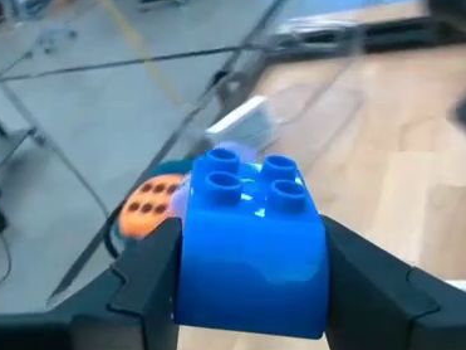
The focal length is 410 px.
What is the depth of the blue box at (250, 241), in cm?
8.8
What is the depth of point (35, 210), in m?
2.350
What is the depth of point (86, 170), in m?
2.486
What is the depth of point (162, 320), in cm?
7.1
